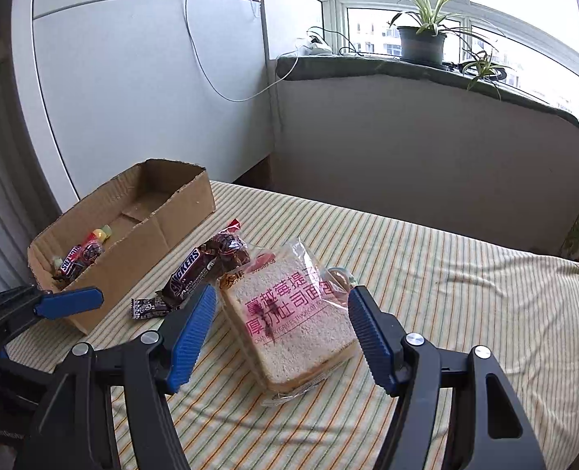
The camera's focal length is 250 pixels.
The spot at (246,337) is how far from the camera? 0.171 m.
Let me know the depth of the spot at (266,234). 0.297 m.
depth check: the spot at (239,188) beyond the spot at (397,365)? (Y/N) Y.
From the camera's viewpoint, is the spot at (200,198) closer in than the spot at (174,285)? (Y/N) N.
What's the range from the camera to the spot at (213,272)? 0.248 m.
